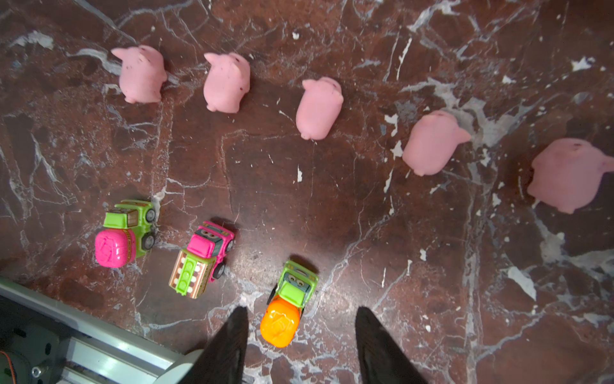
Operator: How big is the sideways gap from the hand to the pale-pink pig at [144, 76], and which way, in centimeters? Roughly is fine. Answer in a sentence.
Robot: The sideways correction needed to align the end effector with the pale-pink pig at [144, 76] is 13 cm to the left.
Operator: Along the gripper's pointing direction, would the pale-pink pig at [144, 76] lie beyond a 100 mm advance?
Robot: Yep.
